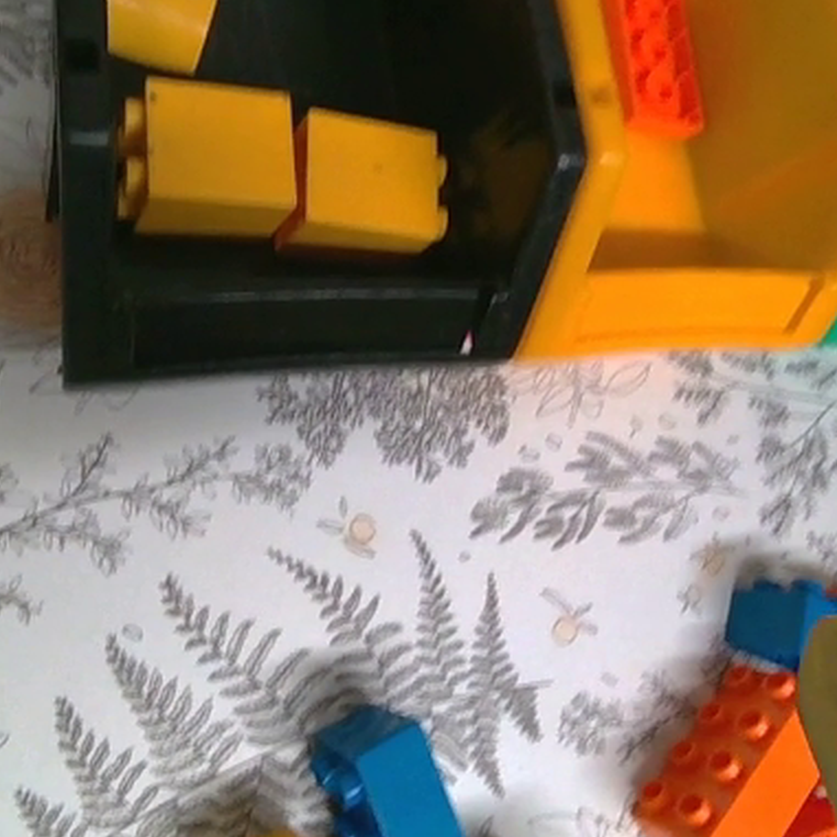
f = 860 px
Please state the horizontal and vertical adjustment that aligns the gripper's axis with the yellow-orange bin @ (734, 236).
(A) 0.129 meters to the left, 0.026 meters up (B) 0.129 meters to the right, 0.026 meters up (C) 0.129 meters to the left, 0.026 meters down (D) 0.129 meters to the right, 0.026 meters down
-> (D)
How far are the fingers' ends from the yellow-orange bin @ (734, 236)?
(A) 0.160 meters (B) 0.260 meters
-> (B)
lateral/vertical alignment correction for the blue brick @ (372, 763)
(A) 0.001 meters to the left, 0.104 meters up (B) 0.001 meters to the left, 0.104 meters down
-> (B)
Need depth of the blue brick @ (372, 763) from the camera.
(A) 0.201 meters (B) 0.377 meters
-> (A)
